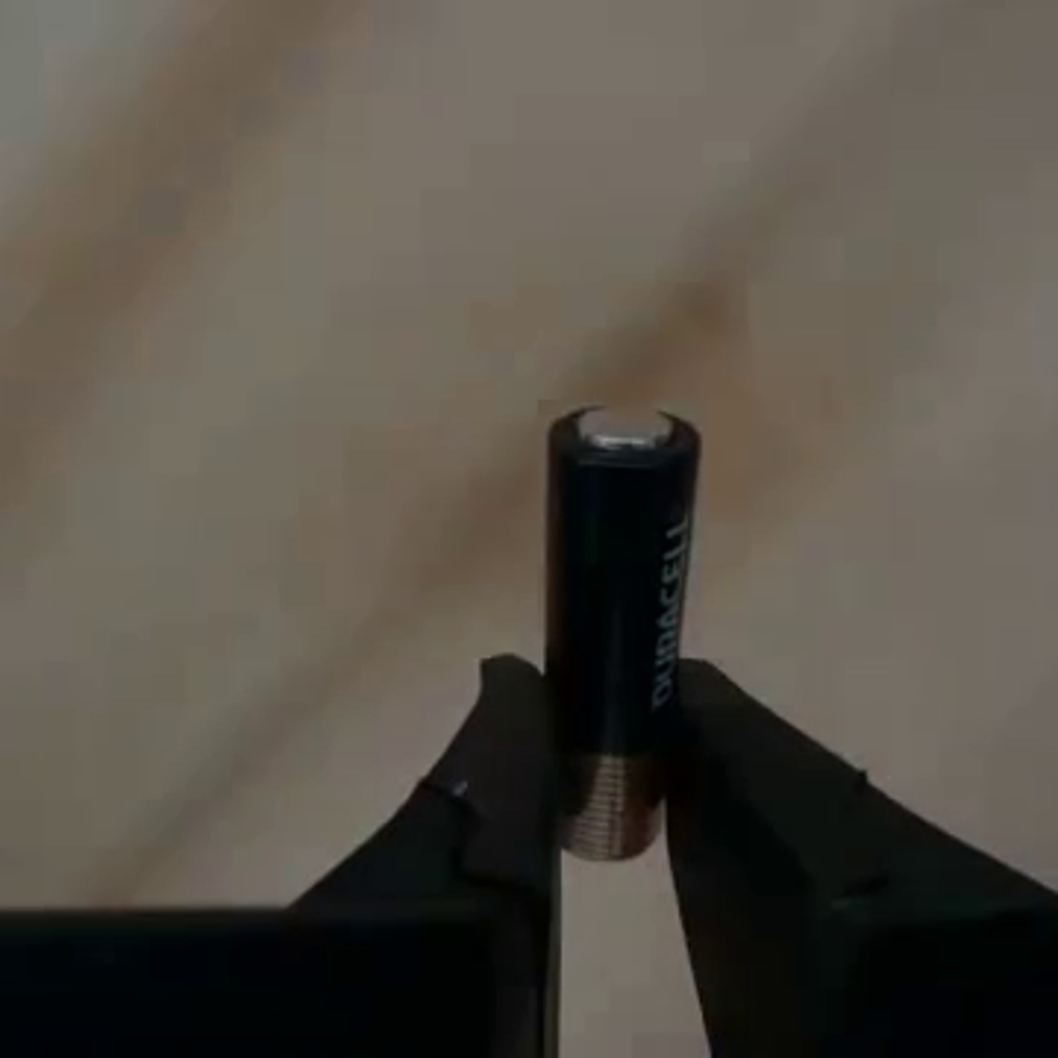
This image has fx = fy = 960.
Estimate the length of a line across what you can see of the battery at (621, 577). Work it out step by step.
Real span ~ 4.5 cm
Edges: (618, 859), (624, 410)
Span in pixels = sqrt((624 - 618)**2 + (859 - 410)**2) = 449 px
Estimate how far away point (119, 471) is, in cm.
17.0
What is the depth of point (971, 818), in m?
0.177
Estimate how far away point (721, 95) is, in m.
0.154
